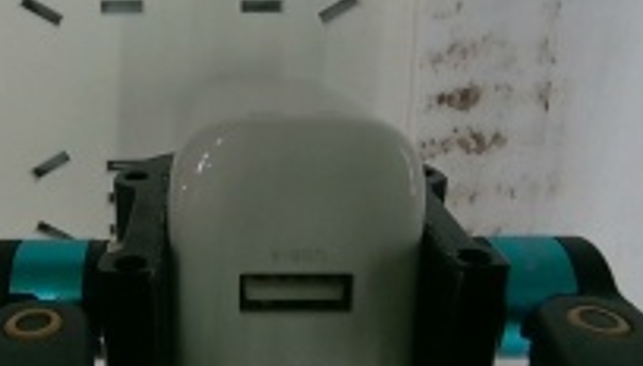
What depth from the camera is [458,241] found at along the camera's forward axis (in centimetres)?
8.6

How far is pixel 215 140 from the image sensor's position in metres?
0.079

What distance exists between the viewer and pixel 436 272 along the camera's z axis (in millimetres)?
85

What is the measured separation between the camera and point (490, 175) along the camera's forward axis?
176 mm

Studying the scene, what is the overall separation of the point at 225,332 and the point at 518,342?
0.115 ft

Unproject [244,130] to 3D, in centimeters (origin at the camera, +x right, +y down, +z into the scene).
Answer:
(-0.9, -0.6, 7.9)

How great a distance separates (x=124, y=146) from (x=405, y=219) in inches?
2.44

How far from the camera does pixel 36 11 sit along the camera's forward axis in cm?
11.5

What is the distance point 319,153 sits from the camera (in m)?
0.081

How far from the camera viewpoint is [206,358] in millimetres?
84

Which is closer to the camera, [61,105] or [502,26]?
[61,105]

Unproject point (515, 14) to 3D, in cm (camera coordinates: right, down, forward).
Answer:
(4.4, -3.9, 16.6)

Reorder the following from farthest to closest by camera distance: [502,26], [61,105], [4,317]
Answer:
[502,26] → [61,105] → [4,317]

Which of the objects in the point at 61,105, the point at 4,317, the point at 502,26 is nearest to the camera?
the point at 4,317

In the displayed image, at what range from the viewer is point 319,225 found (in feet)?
0.271

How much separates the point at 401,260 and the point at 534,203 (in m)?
0.104

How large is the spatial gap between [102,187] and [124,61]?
0.080 ft

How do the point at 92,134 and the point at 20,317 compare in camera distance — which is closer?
the point at 20,317

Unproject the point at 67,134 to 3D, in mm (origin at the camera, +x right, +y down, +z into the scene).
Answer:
(-47, -9, 122)

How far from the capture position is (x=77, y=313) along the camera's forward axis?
69 millimetres

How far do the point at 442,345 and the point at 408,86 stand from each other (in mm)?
64

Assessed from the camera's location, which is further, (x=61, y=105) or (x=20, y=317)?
(x=61, y=105)
